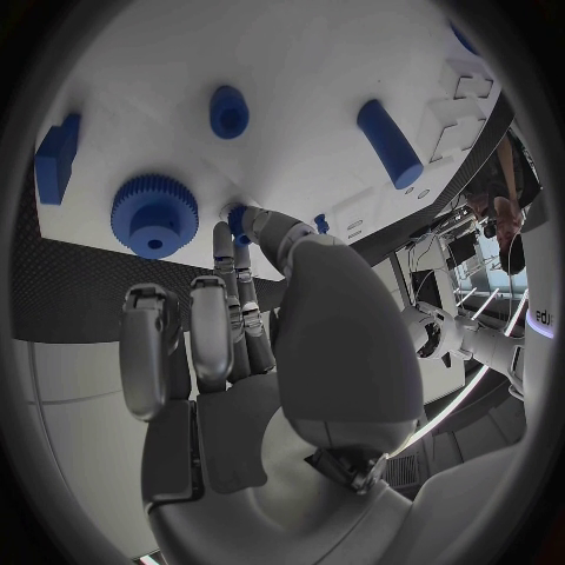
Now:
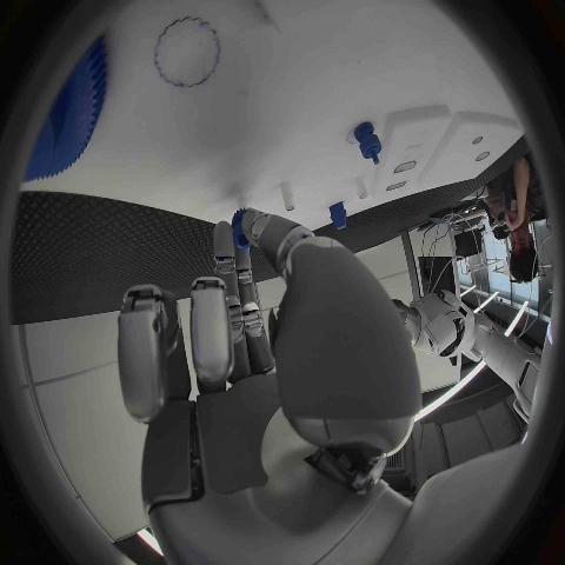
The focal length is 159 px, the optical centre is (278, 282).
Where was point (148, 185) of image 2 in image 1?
[204, 250]
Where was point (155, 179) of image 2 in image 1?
[209, 247]
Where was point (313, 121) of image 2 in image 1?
[296, 215]
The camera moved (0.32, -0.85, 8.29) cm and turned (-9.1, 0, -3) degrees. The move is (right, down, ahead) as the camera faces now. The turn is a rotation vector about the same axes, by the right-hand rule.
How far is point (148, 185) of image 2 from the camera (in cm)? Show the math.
Match in image 1: (204, 250)
Lens distortion: too large to triangulate
Depth by eye ≈ 7.5 cm
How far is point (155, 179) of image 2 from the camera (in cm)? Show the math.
Match in image 1: (209, 247)
Lens distortion: too large to triangulate
Depth by eye ≈ 7.4 cm
